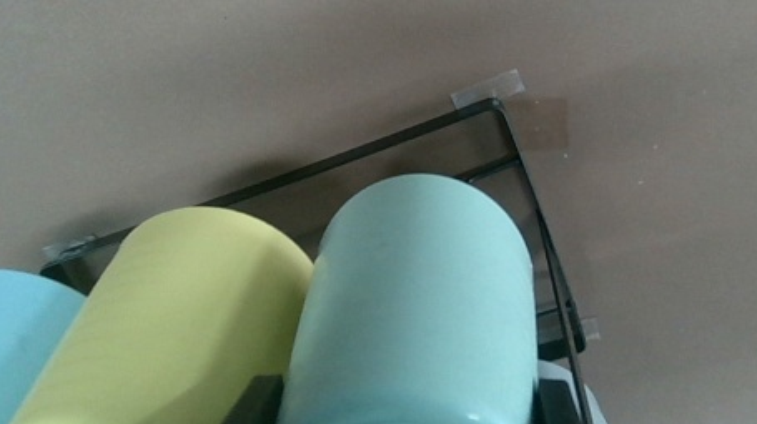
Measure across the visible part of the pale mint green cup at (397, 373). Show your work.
Real size ≈ 5.4 cm
Opposite edges: (288, 373), (536, 373)
Size in pixels = 536 − 288 = 248 px
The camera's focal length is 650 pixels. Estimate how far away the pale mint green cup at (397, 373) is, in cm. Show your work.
Depth = focal length × real size / size in pixels = 650 × 5.4 / 248 = 14.2 cm
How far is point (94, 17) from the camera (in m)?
0.262
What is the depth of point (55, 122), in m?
0.278
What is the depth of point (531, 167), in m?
0.285
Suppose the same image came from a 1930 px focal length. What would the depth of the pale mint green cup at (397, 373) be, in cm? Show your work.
Depth = focal length × real size / size in pixels = 1930 × 5.4 / 248 = 42.0 cm
